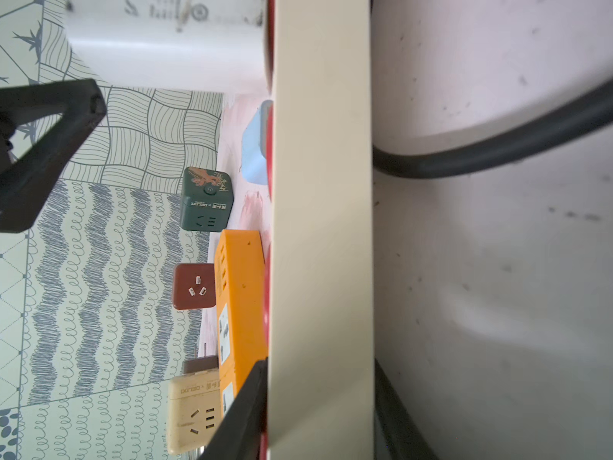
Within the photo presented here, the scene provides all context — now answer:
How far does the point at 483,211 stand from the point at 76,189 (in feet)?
1.822

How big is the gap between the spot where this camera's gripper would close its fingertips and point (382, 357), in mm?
28

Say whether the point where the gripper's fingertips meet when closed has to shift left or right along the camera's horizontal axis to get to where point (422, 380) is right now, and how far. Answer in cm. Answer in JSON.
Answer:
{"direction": "right", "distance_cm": 3.6}

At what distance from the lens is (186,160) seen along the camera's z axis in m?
0.493

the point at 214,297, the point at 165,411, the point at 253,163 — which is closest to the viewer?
the point at 253,163

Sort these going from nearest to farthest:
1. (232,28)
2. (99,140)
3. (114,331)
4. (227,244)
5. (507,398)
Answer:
(507,398)
(232,28)
(227,244)
(99,140)
(114,331)

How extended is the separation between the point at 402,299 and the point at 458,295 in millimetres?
22

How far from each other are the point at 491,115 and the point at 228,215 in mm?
315

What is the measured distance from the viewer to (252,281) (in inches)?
7.87

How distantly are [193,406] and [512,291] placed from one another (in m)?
0.298

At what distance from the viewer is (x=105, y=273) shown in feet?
1.517

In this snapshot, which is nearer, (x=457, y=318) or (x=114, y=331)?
(x=457, y=318)

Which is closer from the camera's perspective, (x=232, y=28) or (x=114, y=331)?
(x=232, y=28)

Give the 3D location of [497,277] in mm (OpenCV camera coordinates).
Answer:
(50, 12, 67)

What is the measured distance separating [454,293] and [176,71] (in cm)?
12.2

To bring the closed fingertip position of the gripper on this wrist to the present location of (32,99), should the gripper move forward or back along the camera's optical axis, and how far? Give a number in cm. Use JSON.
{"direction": "forward", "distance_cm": 4.1}

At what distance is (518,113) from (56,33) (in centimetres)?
58.8

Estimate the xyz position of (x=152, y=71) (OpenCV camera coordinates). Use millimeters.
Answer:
(-59, -57, 99)

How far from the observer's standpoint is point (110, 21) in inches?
3.48

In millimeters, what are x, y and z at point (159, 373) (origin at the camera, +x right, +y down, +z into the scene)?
(-300, 272, 535)

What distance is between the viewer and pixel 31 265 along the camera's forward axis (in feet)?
1.361

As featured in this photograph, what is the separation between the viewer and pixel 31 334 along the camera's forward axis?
430mm

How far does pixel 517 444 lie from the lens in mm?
63

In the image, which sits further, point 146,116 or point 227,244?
point 146,116

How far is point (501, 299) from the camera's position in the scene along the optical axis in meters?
0.066

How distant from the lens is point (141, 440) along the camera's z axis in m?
0.542

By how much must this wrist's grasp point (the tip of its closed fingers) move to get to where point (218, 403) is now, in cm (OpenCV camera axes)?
(-9.3, 11.9, 17.7)
